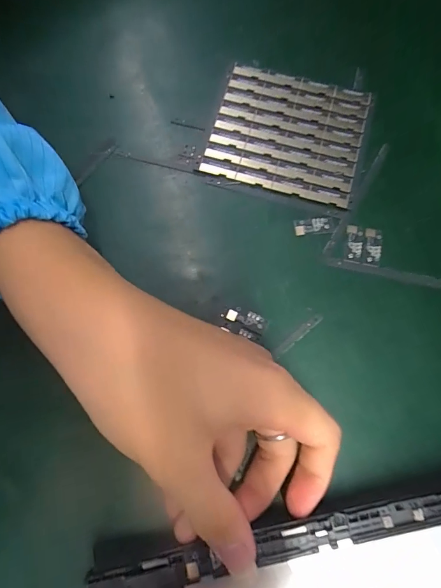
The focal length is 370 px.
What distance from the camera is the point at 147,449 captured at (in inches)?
5.88

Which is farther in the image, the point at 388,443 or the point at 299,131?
the point at 299,131

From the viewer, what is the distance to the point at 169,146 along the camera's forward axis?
0.837ft

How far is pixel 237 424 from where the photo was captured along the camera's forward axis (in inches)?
6.14

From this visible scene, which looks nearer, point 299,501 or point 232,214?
point 299,501

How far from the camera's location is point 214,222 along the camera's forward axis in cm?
24.3

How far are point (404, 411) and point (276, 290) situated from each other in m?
0.102

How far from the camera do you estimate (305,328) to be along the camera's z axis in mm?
225

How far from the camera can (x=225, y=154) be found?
9.90 inches

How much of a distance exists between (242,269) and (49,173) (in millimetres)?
121

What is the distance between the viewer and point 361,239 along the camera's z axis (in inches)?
9.48

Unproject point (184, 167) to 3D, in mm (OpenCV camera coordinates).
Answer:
(-25, -87, 252)

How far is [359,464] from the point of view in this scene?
8.05 inches

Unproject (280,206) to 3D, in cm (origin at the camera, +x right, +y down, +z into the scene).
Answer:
(4.0, -5.9, 24.5)

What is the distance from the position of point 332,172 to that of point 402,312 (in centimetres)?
10.3

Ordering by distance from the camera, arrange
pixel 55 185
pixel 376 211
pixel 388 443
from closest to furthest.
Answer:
pixel 55 185 → pixel 388 443 → pixel 376 211

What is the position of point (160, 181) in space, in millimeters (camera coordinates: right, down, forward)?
(-41, -77, 250)

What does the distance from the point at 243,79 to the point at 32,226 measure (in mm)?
196

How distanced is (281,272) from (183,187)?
0.088 meters

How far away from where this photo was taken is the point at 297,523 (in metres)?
0.179

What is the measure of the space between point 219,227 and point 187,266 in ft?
0.113

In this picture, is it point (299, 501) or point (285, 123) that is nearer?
point (299, 501)

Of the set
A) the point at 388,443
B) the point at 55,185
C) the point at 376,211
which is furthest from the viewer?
the point at 376,211
